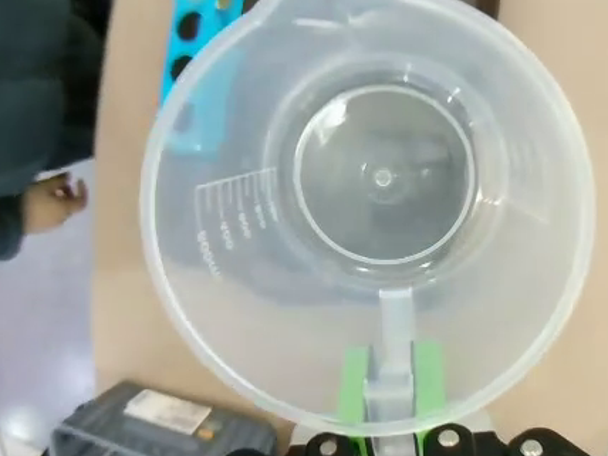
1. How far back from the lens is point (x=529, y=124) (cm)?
It's 10.5 centimetres away.
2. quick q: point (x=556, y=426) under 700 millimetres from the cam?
yes
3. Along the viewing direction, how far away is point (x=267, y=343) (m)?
I'd estimate 0.127 metres.
